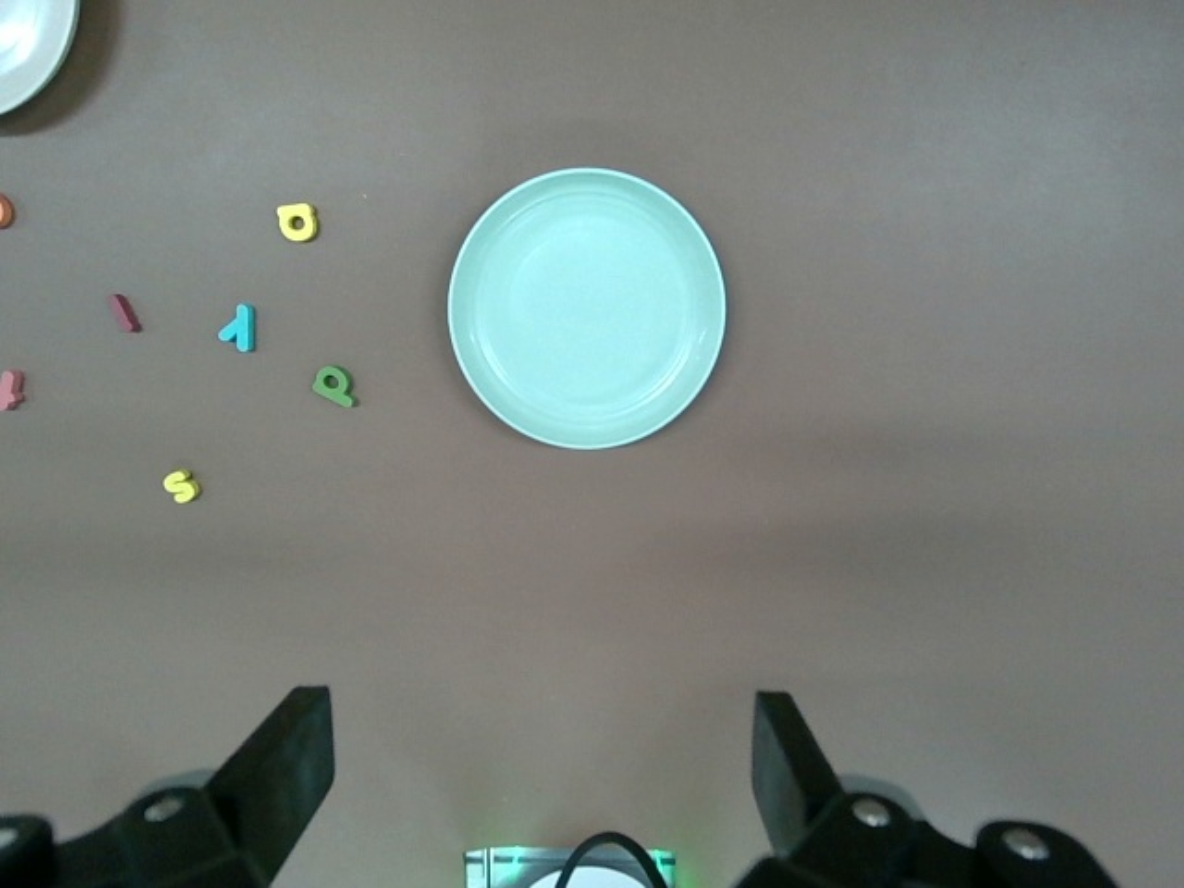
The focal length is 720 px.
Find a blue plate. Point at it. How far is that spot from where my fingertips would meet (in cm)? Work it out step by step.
Where the fingertips would meet: pixel (549, 707), depth ≈ 16.4 cm
Blue plate: pixel (585, 295), depth ≈ 52.9 cm
Forward = object depth - fingertip depth = 52.9 - 16.4 = 36.5 cm
Right of the fingertips ≈ 0.3 cm
Down from the fingertips ≈ -17.2 cm
Total distance = √(forward² + right² + down²) = √(36.5² + 0.3² + (-17.2)²) = 40.4 cm
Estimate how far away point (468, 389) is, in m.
0.552
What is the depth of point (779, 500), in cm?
57.7
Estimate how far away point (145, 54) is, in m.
0.488
